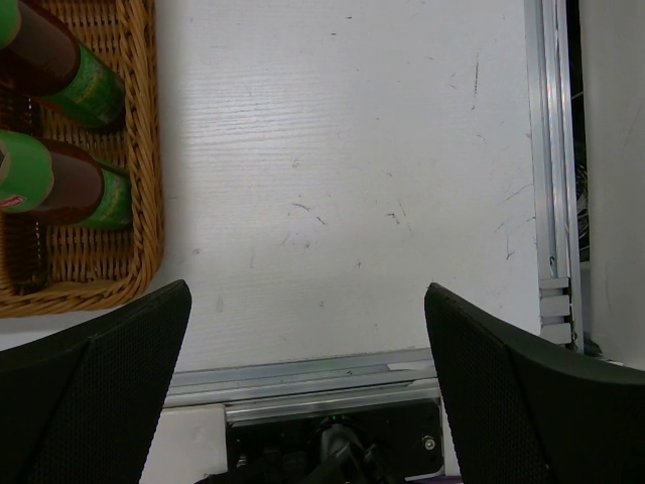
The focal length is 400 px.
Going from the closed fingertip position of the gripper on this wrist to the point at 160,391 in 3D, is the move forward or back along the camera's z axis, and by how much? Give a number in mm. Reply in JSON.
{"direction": "back", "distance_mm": 26}

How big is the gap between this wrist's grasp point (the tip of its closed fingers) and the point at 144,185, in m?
0.195

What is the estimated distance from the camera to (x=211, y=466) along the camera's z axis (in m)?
0.351

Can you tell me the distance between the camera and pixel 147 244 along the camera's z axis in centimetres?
28.8

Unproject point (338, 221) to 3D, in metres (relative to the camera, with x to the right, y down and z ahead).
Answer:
(0.014, -0.024, 0.364)

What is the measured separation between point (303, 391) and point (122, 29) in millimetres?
330

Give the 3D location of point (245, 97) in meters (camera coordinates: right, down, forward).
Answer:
(-0.069, -0.135, 0.352)

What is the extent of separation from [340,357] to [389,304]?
0.224 feet

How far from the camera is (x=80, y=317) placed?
0.340 m

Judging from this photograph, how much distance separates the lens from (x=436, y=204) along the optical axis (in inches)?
14.75

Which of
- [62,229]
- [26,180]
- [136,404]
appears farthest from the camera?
[62,229]

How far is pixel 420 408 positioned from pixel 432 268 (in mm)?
134

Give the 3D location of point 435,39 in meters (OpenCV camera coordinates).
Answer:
(0.107, -0.197, 0.370)

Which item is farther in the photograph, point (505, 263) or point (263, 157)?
point (505, 263)

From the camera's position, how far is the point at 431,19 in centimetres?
36.9

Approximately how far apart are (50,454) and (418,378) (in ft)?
1.162

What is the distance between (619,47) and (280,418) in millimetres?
493

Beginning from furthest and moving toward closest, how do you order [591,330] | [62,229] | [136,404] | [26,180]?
[591,330], [62,229], [26,180], [136,404]

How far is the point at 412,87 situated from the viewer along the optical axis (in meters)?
0.369

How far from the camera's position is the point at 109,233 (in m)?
0.337

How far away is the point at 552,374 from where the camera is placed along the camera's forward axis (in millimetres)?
68

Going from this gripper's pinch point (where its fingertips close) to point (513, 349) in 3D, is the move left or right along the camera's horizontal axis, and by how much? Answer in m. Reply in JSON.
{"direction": "right", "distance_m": 0.048}

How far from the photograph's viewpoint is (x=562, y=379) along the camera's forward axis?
64 millimetres

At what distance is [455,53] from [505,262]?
0.677 feet

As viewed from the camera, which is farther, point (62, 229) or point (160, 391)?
point (62, 229)

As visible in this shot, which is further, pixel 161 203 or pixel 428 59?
pixel 428 59

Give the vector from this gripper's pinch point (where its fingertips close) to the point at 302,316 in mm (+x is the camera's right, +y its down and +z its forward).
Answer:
(-12, 46, 214)
